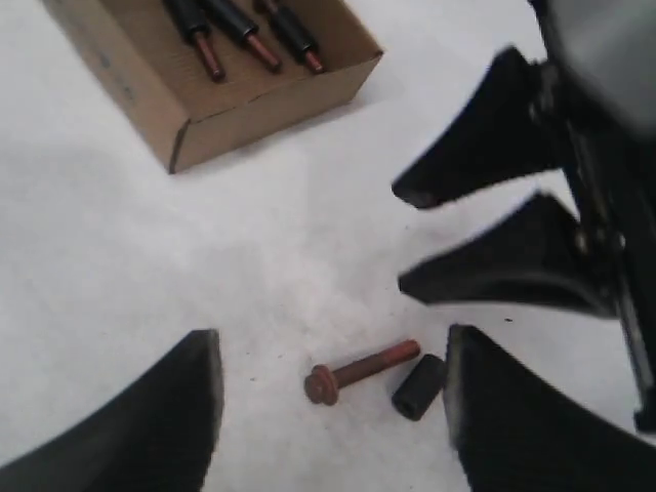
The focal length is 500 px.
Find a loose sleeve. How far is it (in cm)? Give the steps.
Location: (417, 385)
Opposite edges: (406, 376), (434, 397)
Span in pixels = √((434 − 406)² + (397 − 376)²) = 35 px
Physical span ≈ 1.8 cm
Depth = focal length × physical span / span in pixels = 500 × 1.8 / 35 = 25.7 cm
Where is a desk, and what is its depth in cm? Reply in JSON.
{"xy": [133, 265], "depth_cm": 24.8}
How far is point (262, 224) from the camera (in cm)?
28.7
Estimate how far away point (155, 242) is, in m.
0.26
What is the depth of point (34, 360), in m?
0.21
